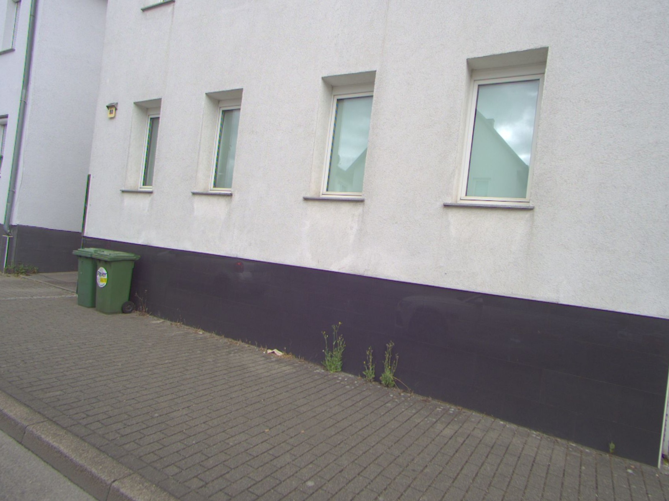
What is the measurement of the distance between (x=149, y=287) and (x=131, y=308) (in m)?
0.42

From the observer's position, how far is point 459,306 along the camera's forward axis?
13.5 feet

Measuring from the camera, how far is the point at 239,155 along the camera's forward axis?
19.3 ft

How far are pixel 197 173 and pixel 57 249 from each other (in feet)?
19.9

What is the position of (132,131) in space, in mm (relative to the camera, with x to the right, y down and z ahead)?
(-3516, -1997, 7380)

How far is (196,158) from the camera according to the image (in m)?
6.39

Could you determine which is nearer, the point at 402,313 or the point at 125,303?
the point at 402,313

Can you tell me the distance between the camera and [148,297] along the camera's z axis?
22.0 ft

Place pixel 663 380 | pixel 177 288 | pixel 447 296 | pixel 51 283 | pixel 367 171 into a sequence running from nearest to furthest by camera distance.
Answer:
1. pixel 663 380
2. pixel 447 296
3. pixel 367 171
4. pixel 177 288
5. pixel 51 283

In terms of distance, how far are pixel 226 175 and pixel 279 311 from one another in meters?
2.63

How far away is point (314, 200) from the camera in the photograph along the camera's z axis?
5172mm

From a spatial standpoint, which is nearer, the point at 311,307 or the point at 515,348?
the point at 515,348

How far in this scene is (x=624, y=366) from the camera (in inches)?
133

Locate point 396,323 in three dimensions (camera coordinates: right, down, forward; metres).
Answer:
(0.68, 0.77, 4.46)

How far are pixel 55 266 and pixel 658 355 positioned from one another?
11.7m

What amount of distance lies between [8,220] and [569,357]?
11212mm

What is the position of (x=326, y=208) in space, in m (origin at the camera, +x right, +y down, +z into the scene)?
(-0.10, -0.50, 5.10)

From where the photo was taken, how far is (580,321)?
140 inches

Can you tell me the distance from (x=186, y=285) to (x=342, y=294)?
273cm

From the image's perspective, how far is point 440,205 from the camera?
4.32 metres

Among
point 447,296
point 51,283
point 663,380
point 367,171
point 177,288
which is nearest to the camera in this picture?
point 663,380

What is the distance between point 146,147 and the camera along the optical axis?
295 inches

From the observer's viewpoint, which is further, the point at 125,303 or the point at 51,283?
the point at 51,283
